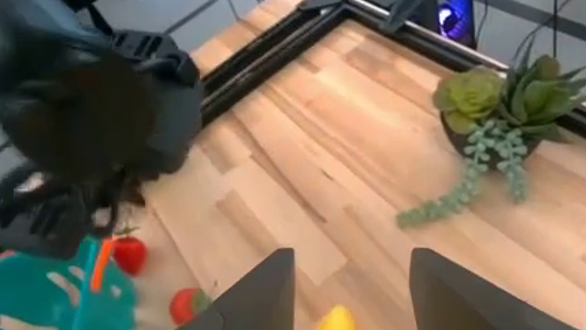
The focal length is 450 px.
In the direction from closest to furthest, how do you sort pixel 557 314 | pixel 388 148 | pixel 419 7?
pixel 557 314 < pixel 388 148 < pixel 419 7

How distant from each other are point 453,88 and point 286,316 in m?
0.376

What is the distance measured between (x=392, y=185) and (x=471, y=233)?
9.8 cm

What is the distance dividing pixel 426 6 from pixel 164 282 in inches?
19.61

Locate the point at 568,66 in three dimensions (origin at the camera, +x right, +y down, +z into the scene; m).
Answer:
(0.993, -0.354, 1.548)

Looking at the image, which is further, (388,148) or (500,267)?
(388,148)

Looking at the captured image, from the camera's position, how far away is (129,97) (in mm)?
200

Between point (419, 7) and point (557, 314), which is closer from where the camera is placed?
point (557, 314)

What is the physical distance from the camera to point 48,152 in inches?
7.34

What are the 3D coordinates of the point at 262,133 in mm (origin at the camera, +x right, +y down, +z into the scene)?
(-39, -40, 587)

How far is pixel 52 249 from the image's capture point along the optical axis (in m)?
0.267

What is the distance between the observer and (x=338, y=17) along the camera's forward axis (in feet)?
2.191

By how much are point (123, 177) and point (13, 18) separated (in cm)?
15.8

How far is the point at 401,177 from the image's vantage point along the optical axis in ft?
1.540

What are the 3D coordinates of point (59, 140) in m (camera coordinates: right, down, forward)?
(-0.095, -0.010, 0.187)

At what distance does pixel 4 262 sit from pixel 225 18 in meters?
2.283

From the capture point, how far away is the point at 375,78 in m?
0.575

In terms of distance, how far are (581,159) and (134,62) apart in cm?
40.3

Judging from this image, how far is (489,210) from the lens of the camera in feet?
1.349

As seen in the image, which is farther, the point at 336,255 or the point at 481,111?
the point at 336,255

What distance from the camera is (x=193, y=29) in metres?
2.623

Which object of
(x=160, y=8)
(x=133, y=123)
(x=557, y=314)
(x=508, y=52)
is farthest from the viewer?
(x=160, y=8)

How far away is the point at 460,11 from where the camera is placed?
3.536 ft
